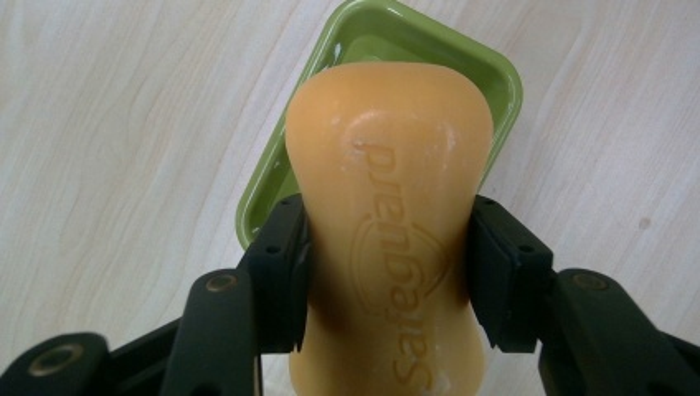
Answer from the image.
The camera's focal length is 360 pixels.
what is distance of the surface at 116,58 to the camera Roughly 18.8 centimeters from the viewpoint.
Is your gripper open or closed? It is partly open, with its fingers closed around the object between them.
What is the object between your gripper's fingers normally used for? Washing hands and body
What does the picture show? A black gripper holds an orange bar of soap above a green tray on a pale wood-grain surface.
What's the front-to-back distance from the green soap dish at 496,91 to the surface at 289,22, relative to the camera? The gap is 2.6 centimeters.
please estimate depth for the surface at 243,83 Its depth is about 18.9 centimeters.
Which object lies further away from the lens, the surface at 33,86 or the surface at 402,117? That would be the surface at 33,86.
